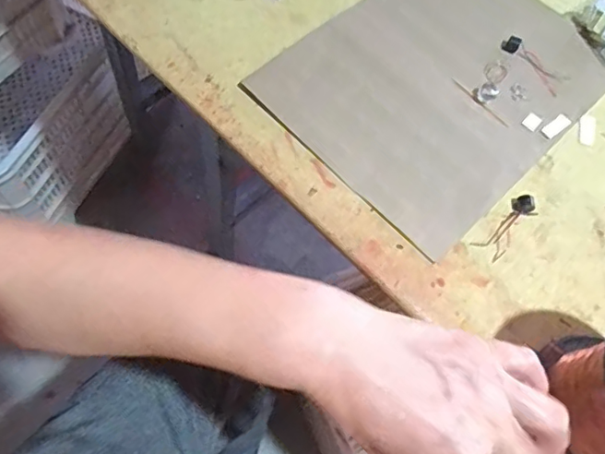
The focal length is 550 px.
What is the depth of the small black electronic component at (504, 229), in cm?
40.6
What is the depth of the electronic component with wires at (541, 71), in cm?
47.7
